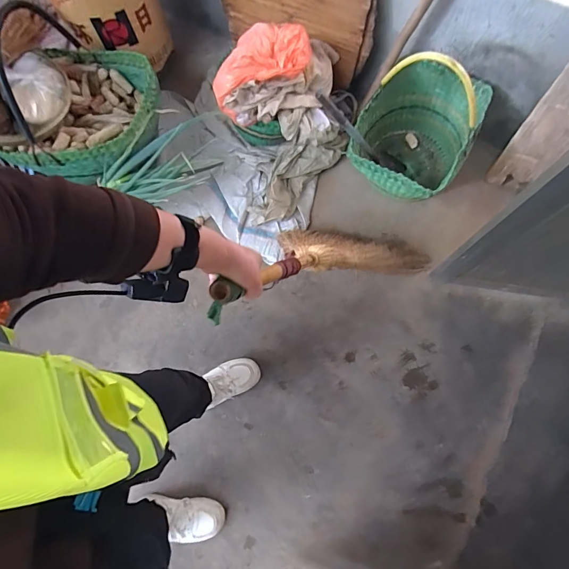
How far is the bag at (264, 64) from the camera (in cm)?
104.9
